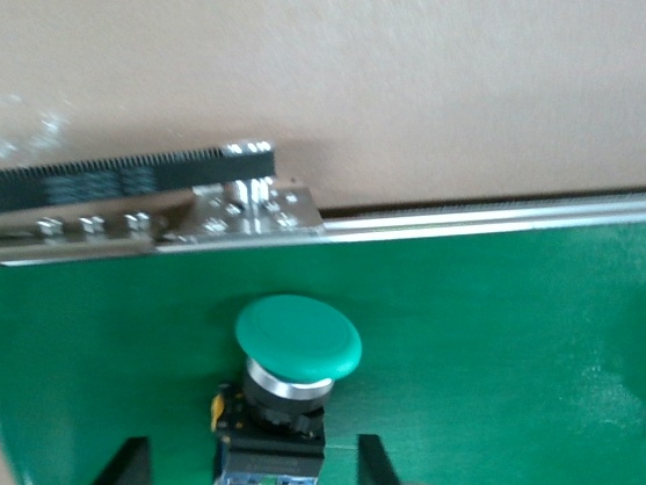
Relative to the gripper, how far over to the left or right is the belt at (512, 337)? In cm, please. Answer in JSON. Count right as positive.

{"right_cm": 9.4}

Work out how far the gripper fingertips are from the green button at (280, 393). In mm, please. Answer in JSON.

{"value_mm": 32}

